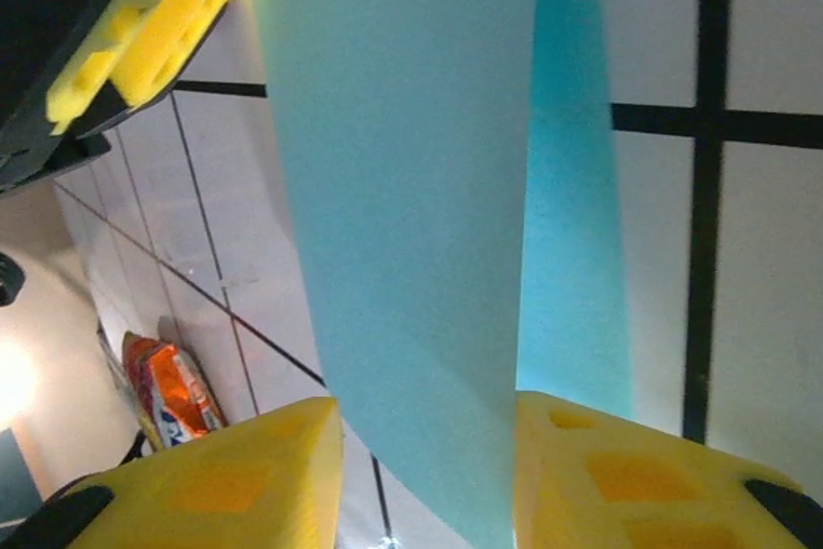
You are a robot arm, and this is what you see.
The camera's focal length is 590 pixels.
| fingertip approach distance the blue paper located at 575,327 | 16 mm |
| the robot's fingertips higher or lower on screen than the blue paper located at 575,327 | lower |
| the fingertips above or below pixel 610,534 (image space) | above |
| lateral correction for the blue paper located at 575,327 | right |
